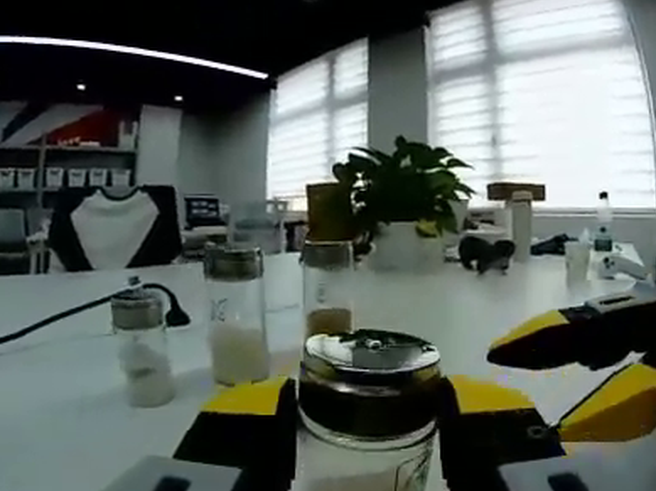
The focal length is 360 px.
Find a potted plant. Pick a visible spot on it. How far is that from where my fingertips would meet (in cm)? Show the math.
Where the fingertips would meet: at (363, 360), depth ≈ 12.4 cm
Potted plant: at (405, 191), depth ≈ 93.3 cm
Ahead = object depth - fingertip depth = 93.3 - 12.4 = 80.9 cm
Right of the fingertips ≈ 9.5 cm
Down from the fingertips ≈ -13.5 cm
Straight-line distance = √(ahead² + right² + down²) = √(80.9² + 9.5² + (-13.5)²) = 82.6 cm
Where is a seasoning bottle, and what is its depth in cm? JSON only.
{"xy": [233, 267], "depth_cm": 27.3}
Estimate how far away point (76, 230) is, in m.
0.828
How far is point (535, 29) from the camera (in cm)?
210.5
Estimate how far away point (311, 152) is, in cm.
374.3
